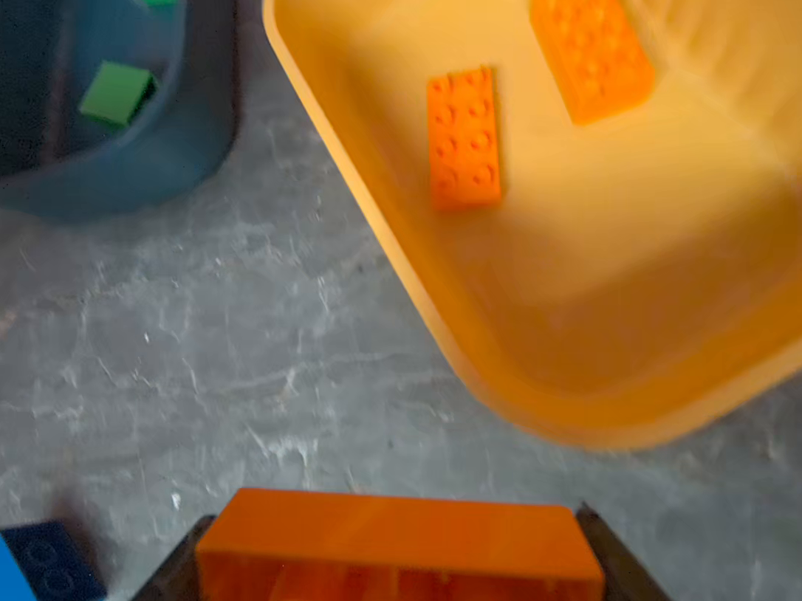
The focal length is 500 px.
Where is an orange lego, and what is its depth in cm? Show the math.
Position in the image: (466, 184)
Opposite edges: (457, 73), (468, 207)
Span in the image = √((468 − 457)² + (207 − 73)²) = 134 px
Physical span ≈ 6.5 cm
Distance from the camera = focal length × physical span / span in the image = 500 × 6.5 / 134 = 24.3 cm
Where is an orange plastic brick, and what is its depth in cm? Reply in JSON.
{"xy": [594, 55], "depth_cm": 21.5}
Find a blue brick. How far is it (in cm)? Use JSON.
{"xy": [38, 584], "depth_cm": 21.7}
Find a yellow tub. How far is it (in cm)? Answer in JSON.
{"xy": [707, 233], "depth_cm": 20.1}
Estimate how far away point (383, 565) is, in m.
0.070
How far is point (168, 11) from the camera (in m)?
0.334
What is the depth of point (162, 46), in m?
0.327
